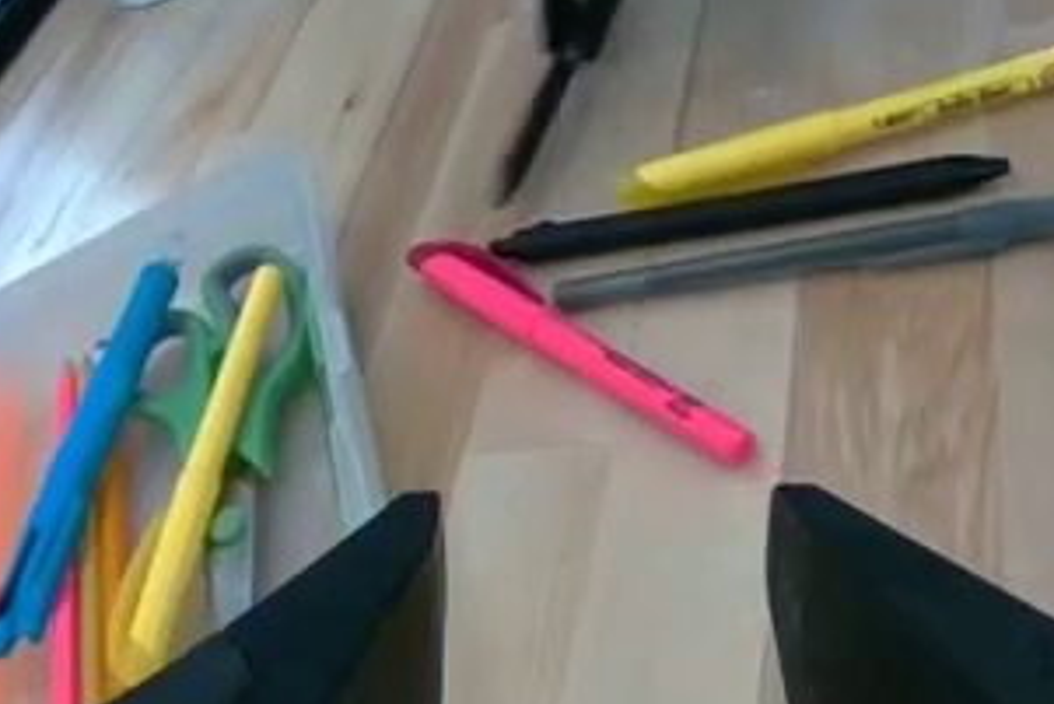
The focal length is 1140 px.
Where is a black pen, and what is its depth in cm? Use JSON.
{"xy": [765, 215], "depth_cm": 30.3}
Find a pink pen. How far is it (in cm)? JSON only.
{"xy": [593, 348], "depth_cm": 29.7}
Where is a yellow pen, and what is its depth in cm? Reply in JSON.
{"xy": [891, 117], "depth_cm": 30.0}
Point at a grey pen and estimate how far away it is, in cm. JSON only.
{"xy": [891, 243], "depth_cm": 27.7}
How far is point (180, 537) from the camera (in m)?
0.308
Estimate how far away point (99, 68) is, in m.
0.600
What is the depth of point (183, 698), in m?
0.066
